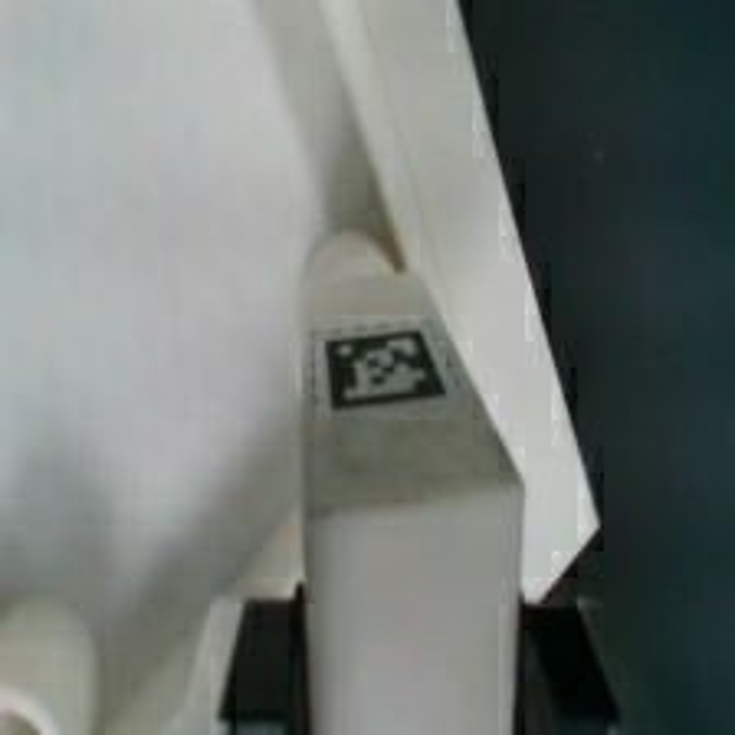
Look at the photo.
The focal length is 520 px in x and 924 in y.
The photo places the point at (18, 129) at a depth of 14cm.
Relative to the camera, the point at (224, 392) sits at a depth of 16cm.
The distance between the lens and the point at (86, 483) is 15cm.
In terms of distance to the camera, between the point at (191, 267) and the point at (693, 477) the larger belongs to the point at (693, 477).
distance from the point at (191, 267) to the point at (693, 477) is roughly 18cm
Relative to the camera, the point at (385, 96) sits at a depth of 13cm.
The distance between the camera and the point at (572, 477) comes out to 15cm.
